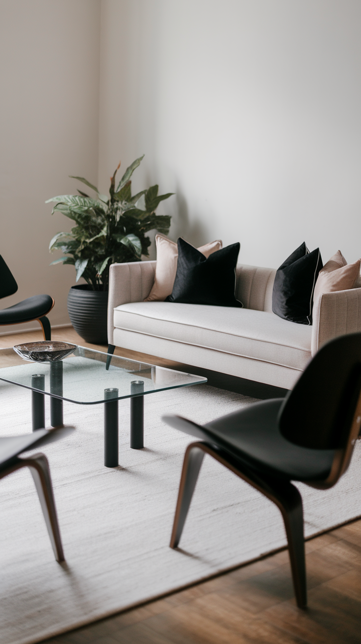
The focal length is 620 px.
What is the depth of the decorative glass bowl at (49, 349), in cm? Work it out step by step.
Edges: (13, 348), (76, 348)
Real span: about 31.3 cm
Apparent span = 76 - 13 = 63 px
Distance from the camera = focal length * real span / apparent span = 620 * 31.3 / 63 = 308.0 cm
